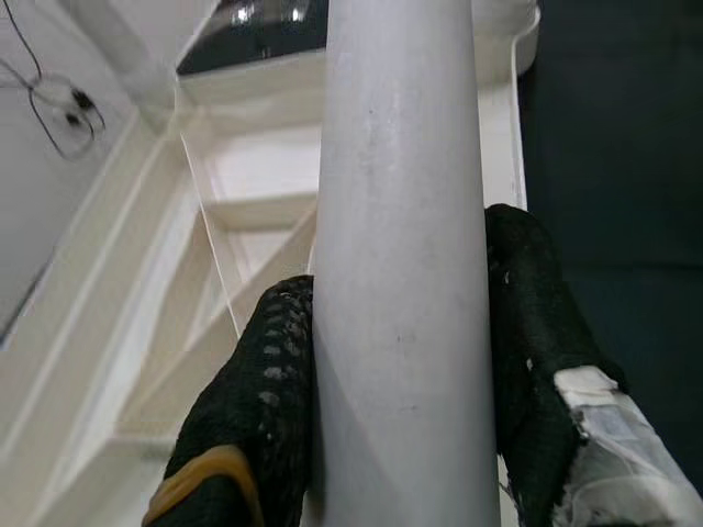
Operator: Quick one: depth of the spot at pixel (430, 187)? Answer in a sentence.
Robot: I'd estimate 7.3 cm.
Operator: How far away from the viewer does the spot at pixel (297, 451) sit? Answer in a sentence.
Robot: It's roughly 6.3 cm from the lens.
Operator: Can you tell me whether the spot at pixel (80, 216) or the spot at pixel (113, 404) is closer to the camera? Answer in a sentence.
Robot: The spot at pixel (113, 404) is nearer.
Operator: Distance, the spot at pixel (430, 187) to the spot at pixel (80, 216)? Tell me briefly.
Robot: Just about 35.4 cm.
Operator: Is the spot at pixel (497, 272) in front of the spot at pixel (140, 376), as seen from the camera? Reply YES or NO.
Robot: YES
Operator: Give the 3D distance separating the spot at pixel (140, 376) and the spot at pixel (297, 451). Answer in a sentence.
Robot: I get 24.3 cm.
Operator: Depth estimate for the spot at pixel (684, 79), please. Tell me briefly.
Robot: Approximately 28.5 cm.
